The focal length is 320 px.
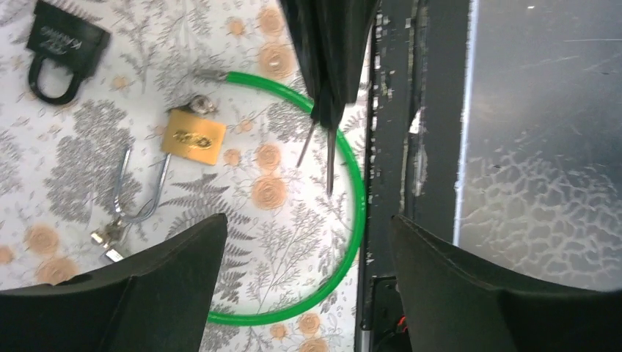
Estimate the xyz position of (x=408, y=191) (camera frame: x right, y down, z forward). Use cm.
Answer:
(12.1, 1.5, 39.8)

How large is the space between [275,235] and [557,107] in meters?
0.417

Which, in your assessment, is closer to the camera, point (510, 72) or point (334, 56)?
point (334, 56)

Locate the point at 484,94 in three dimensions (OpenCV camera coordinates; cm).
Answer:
(22.0, -10.9, 40.1)

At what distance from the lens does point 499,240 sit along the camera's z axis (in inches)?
17.05

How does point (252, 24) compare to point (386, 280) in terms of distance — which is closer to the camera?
point (252, 24)

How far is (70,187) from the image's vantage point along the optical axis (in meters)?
0.323

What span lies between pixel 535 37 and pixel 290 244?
1.357 feet

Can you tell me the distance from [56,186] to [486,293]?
0.394 metres

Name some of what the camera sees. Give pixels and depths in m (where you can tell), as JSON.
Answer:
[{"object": "black padlock", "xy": [62, 48], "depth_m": 0.284}, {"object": "green cable", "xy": [358, 194]}, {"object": "brass padlock", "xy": [193, 137], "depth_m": 0.325}]

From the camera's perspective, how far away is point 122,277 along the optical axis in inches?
2.92

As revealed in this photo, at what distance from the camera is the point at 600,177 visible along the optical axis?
0.456 meters

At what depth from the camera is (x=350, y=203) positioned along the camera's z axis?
38.6 cm

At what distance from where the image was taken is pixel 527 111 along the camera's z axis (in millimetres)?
417

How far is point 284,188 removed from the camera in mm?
368

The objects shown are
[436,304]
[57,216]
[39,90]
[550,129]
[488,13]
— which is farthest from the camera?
[550,129]

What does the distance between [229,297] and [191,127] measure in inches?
7.88

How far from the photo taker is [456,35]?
1.255 feet
